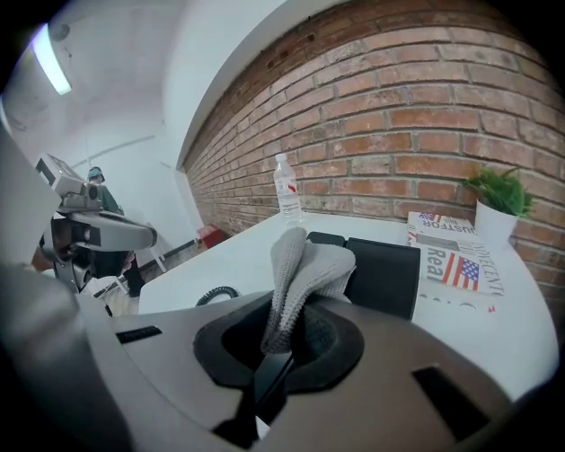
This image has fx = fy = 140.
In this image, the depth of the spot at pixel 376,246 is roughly eleven centimetres.
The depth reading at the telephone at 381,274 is ten centimetres.
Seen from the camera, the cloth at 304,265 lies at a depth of ten centimetres.
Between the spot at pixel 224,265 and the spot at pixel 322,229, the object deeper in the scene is the spot at pixel 322,229.
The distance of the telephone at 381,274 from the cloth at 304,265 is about seven centimetres.
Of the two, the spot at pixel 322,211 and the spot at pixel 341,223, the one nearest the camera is the spot at pixel 341,223.
